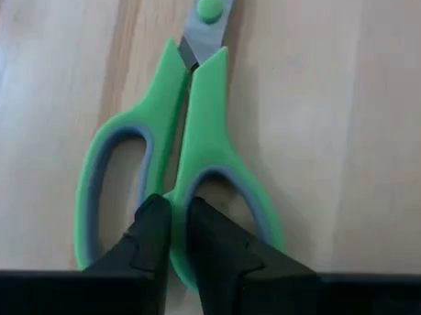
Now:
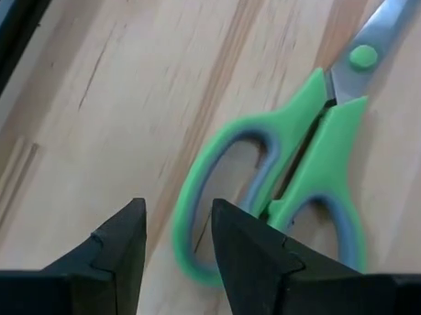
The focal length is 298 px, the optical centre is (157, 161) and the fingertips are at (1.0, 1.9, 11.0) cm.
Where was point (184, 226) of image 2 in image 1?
[83, 234]
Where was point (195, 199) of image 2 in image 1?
[89, 209]
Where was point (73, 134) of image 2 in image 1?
out of view
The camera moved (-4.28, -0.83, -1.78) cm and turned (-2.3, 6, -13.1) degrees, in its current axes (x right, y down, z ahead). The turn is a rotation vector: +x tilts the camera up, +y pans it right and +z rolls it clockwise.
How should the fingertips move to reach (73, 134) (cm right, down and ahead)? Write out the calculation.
In image 1: out of view, so can't triangulate
Estimated depth ≈ 13.1 cm
Right of the camera = (x - centre x) · depth / focal length = (73 - 157) · 13.1 / 298 = -3.7 cm
Down from the camera = (y - centre y) · depth / focal length = (134 - 161) · 13.1 / 298 = -1.2 cm
From the fingertips = (right, down, depth) - fingertips = (-3.7, -1.2, 13.1) - (1.0, 1.9, 11.0) = (-4.7, -3.1, 2.1) cm
Between the fingers? no
